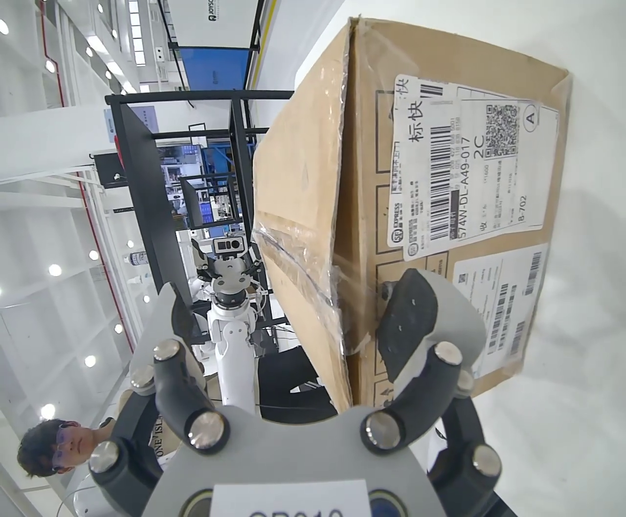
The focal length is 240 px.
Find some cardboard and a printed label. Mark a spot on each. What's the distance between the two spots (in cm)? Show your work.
Cardboard: at (323, 160), depth: about 11.2 cm
Printed label: at (501, 284), depth: about 15.3 cm
Difference in the image plane: about 13.6 cm
Depth difference = 15.3 - 11.2 = 4.1 cm
Distance = sqrt(difference in the image plane^2 + depth difference^2) = sqrt(13.6^2 + 4.1^2) = 14.2 cm
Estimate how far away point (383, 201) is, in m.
0.107
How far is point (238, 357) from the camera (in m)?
0.507
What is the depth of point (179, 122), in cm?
298.2
